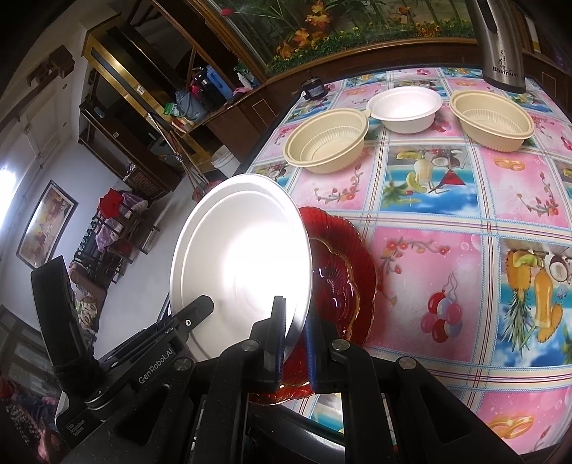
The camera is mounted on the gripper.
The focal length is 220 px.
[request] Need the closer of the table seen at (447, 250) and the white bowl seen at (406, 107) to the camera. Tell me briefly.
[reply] The table, by the look of it.
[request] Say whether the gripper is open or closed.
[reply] Closed on a bowl's rim
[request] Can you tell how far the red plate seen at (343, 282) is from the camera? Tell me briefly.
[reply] It's 7.2 inches away.
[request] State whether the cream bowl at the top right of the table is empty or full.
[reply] Empty
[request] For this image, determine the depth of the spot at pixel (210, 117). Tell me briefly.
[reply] About 56.6 inches from the camera.
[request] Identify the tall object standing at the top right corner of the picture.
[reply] It is a tall silver metallic container that looks like a thermos or pitcher.
